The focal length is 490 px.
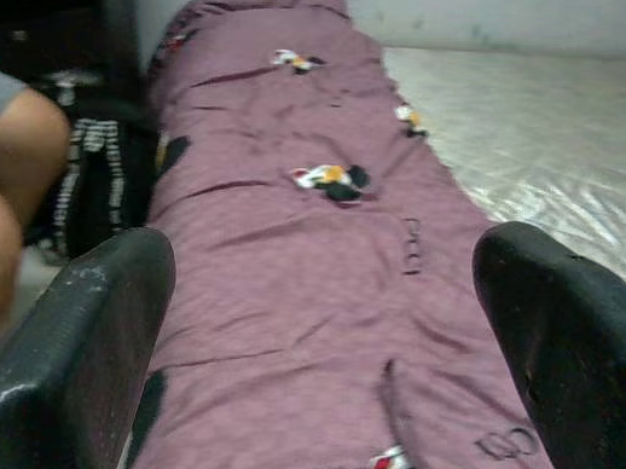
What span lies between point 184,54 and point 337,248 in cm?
69.2

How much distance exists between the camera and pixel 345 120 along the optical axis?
3.008ft

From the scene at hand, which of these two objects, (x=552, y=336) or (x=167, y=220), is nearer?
(x=552, y=336)

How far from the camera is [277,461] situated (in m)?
0.411

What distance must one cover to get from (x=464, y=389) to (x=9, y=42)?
0.983 m

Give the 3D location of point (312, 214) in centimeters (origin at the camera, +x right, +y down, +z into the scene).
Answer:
(-0.2, -2.8, 68.0)

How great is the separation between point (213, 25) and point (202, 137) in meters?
0.451

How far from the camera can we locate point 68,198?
3.279ft

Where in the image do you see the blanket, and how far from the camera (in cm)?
(316,236), 64.9 cm

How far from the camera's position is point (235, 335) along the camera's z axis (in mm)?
515

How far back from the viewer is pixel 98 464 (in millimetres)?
69

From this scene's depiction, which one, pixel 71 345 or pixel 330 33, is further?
pixel 330 33

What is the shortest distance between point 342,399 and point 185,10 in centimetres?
111.2

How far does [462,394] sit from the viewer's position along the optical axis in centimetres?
44.8

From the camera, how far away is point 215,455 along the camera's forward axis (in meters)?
0.414

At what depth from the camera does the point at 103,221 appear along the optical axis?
105.8 centimetres

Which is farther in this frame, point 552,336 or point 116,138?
point 116,138

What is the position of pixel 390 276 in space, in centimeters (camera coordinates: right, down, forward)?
(9.5, 5.1, 61.3)
